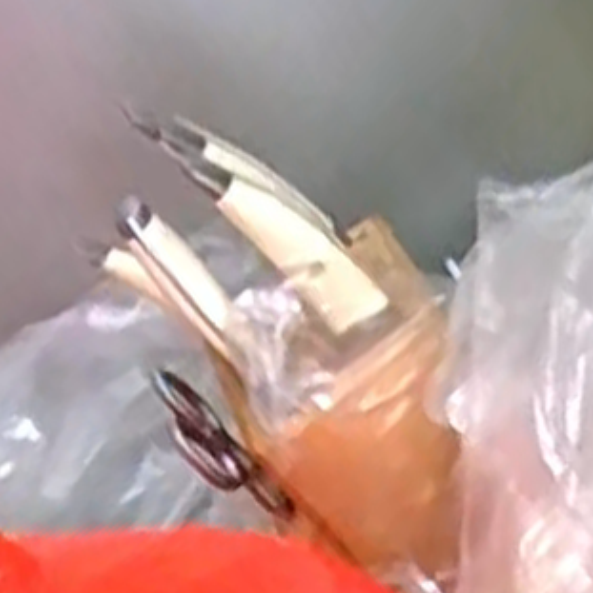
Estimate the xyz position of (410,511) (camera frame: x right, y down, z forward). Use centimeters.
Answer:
(5.6, 10.6, 72.0)

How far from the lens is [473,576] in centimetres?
61.2

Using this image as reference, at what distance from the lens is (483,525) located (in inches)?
24.09

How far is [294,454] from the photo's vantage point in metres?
0.668

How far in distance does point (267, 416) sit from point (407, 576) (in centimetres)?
12.5

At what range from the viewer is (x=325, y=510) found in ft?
2.290

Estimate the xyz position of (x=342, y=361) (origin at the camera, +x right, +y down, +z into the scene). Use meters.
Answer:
(0.021, 0.029, 0.665)

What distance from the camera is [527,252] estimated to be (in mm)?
584

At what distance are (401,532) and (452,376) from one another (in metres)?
0.141

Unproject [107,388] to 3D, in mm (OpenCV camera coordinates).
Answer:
(-103, 50, 808)

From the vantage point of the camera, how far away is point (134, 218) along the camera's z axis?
61.0cm

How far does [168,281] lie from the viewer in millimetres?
638

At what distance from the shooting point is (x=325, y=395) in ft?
2.137

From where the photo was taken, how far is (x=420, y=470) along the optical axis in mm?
704

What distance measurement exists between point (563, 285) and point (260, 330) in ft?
0.486
